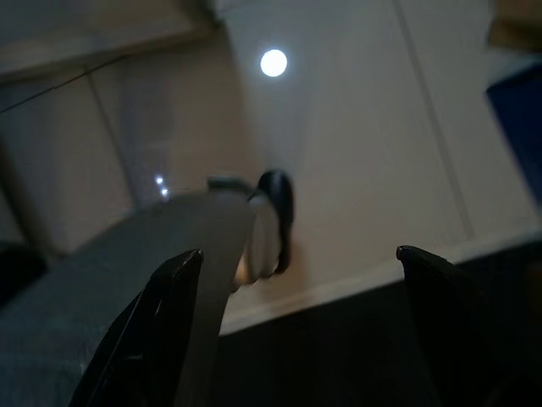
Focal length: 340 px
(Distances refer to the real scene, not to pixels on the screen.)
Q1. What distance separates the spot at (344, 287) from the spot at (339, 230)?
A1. The spot at (344, 287) and the spot at (339, 230) sit about 115 mm from each other.

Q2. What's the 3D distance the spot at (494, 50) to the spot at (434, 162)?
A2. As the crow flies, the spot at (494, 50) to the spot at (434, 162) is 231 mm.

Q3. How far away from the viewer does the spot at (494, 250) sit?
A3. The depth of the spot at (494, 250) is 665 mm.

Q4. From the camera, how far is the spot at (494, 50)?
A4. Relative to the camera, the spot at (494, 50) sits at a depth of 641 mm.

